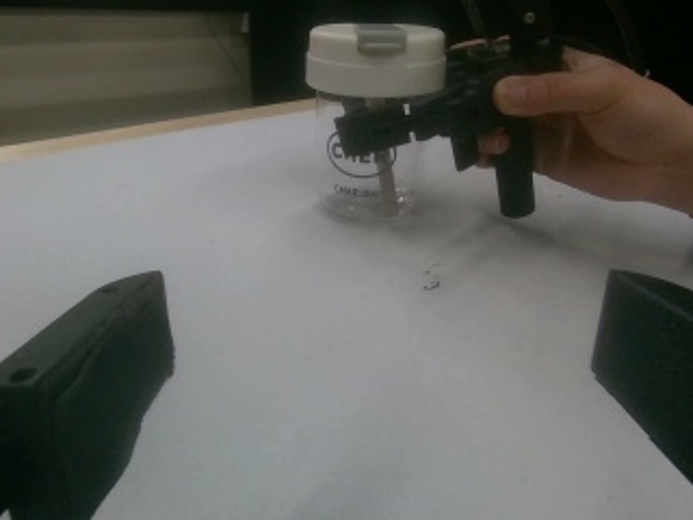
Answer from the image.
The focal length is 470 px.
How much further from the lens than the point at column 245, row 464 is the white lid at column 375, row 57?
(A) 24 millimetres (B) 12 millimetres (C) 95 millimetres (D) 48 millimetres
C
Please verify whether the lens is less than 320 millimetres from the point at column 484, row 89.
(A) Yes (B) No
A
Next, the distance between the point at column 484, row 89 and the white lid at column 375, row 57.
(A) 20 millimetres (B) 59 millimetres (C) 35 millimetres (D) 101 millimetres
B
Measure the point at column 189, row 490 to the point at column 245, row 464, straight line.
(A) 38 millimetres (B) 75 millimetres (C) 19 millimetres
C
Could you check which is nearer to the camera, the point at column 189, row 490 or the point at column 92, row 85?
(A) the point at column 189, row 490 (B) the point at column 92, row 85
A
How far into the scene is the point at column 202, row 33, counting from the camera?
(A) 1589 millimetres (B) 3270 millimetres (C) 772 millimetres
A
The point at column 622, row 473: more than 70 millimetres from the lens or not?
(A) Yes (B) No
A
